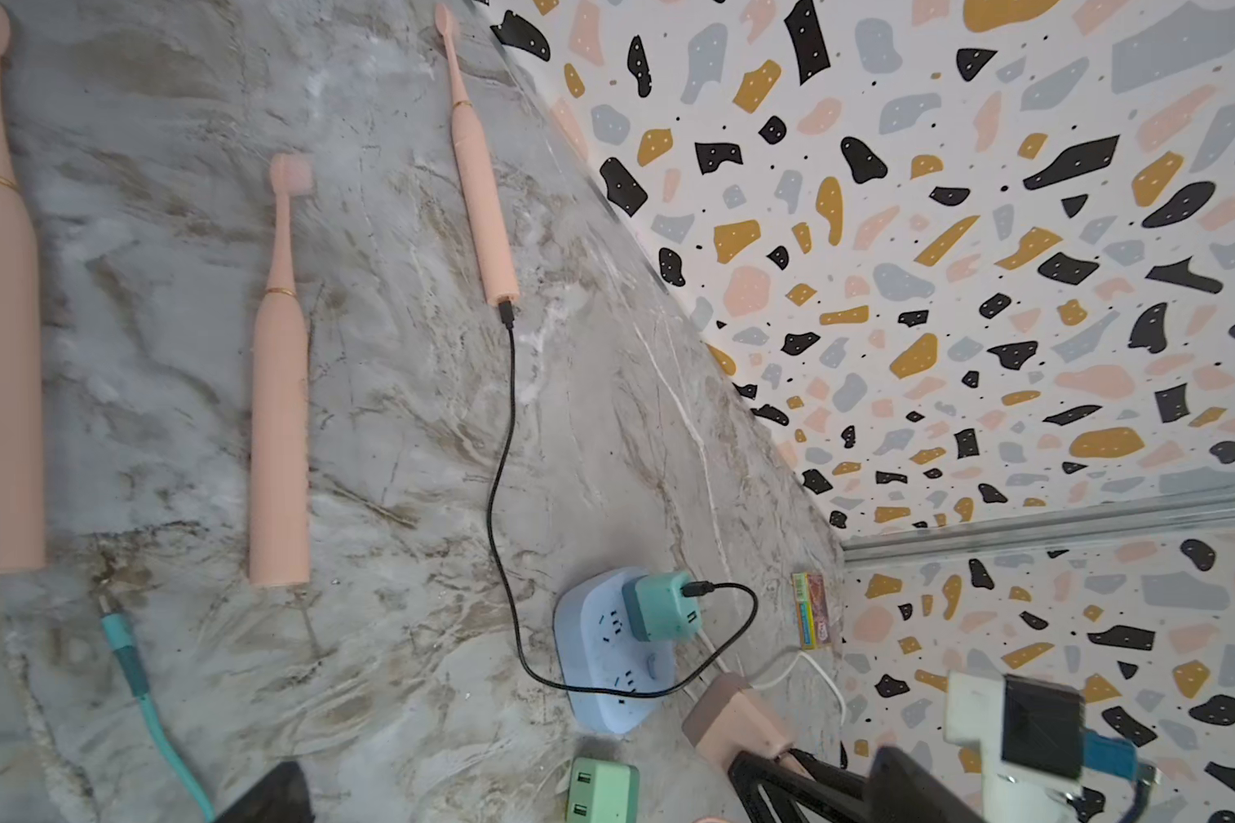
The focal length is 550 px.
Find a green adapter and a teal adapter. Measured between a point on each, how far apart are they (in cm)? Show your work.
Green adapter: pixel (603, 785), depth ≈ 36.1 cm
Teal adapter: pixel (663, 612), depth ≈ 38.1 cm
Gap across the image ≈ 11.0 cm
Depth gap = 38.1 − 36.1 = 2.0 cm
Total distance = √(gap across the image² + depth gap²) = √(11.0² + 2.0²) = 11.2 cm
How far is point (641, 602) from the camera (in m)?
0.39
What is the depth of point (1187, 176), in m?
0.44
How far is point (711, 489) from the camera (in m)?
0.59
